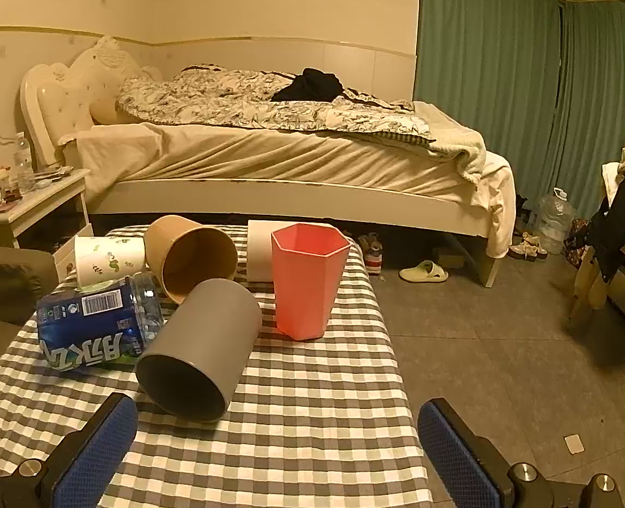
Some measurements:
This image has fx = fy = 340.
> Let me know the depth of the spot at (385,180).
The camera is 1.271m from the spot at (385,180).
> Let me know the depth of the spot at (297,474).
The camera is 0.190m from the spot at (297,474).
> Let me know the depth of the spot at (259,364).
The camera is 0.278m from the spot at (259,364).
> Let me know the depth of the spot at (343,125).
The camera is 1.194m from the spot at (343,125).
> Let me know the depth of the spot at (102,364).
The camera is 0.246m from the spot at (102,364).
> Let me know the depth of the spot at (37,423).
The camera is 0.176m from the spot at (37,423).
